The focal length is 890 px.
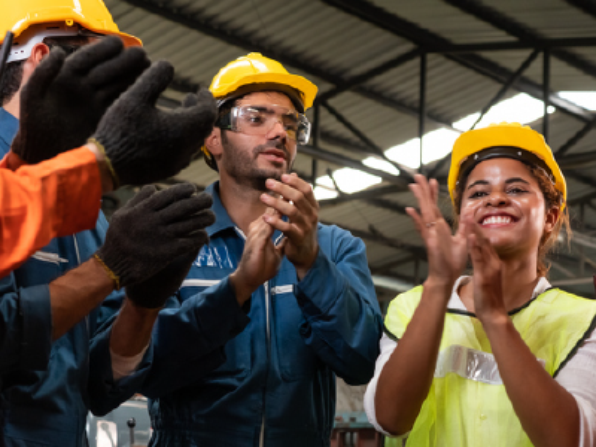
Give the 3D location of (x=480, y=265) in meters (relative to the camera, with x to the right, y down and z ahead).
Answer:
(0.48, 0.11, 2.34)

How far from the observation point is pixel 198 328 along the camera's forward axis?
270 cm

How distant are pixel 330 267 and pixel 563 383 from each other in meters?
0.79

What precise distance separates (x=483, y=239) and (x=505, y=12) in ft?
28.7

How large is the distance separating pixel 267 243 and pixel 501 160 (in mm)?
819

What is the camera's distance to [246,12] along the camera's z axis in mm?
9744

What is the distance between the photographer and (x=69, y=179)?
168 centimetres

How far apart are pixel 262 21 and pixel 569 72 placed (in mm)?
4520

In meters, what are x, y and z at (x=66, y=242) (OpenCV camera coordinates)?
(-0.63, 0.05, 2.46)

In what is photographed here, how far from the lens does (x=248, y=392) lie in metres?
2.83

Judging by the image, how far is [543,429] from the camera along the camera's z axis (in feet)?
7.47

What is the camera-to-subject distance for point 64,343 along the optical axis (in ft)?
7.63

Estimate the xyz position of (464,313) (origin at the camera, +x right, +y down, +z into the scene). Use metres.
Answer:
(0.51, 0.28, 2.71)

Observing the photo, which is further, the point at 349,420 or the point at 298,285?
the point at 349,420

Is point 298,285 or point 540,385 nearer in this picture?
point 540,385

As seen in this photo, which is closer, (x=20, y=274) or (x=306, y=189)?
(x=20, y=274)

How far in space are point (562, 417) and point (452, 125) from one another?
11.0 meters

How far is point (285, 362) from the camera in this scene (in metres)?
2.91

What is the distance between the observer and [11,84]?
260 cm

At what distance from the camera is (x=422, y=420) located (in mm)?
2565

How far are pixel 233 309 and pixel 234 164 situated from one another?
0.82 meters

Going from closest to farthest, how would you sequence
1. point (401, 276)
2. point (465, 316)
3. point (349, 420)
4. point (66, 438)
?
1. point (66, 438)
2. point (465, 316)
3. point (349, 420)
4. point (401, 276)

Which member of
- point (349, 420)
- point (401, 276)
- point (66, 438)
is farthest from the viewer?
point (401, 276)
